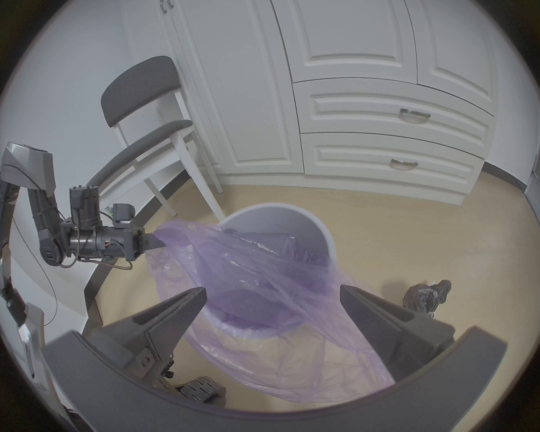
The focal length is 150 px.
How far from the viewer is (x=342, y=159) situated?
1.650ft

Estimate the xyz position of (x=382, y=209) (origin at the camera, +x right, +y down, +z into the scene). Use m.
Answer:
(0.445, -0.028, 0.490)

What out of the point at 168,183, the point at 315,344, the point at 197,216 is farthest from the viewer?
the point at 168,183

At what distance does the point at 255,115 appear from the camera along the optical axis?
0.497 m

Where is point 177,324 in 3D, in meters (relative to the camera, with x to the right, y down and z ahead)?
(-0.046, 0.053, 0.054)

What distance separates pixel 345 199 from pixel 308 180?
0.187 m

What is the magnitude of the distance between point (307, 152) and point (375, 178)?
296 mm

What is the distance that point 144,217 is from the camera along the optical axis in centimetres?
83.1

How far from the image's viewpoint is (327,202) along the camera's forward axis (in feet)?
1.929

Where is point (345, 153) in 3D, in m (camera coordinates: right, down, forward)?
(0.282, -0.234, 0.483)

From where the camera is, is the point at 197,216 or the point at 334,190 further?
the point at 197,216

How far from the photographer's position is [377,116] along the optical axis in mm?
339

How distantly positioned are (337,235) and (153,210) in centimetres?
115.9

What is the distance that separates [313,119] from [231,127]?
353 millimetres

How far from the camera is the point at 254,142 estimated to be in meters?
0.593

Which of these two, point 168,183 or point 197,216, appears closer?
point 197,216

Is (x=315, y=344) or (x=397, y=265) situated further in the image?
(x=397, y=265)

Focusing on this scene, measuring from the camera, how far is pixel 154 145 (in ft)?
0.882

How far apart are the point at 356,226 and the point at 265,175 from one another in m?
0.478

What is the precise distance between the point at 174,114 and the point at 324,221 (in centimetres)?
89.3

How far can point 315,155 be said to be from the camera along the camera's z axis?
0.537m

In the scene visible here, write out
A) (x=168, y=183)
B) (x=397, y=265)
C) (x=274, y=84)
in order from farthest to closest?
1. (x=168, y=183)
2. (x=274, y=84)
3. (x=397, y=265)

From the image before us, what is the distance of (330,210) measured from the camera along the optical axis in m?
0.554
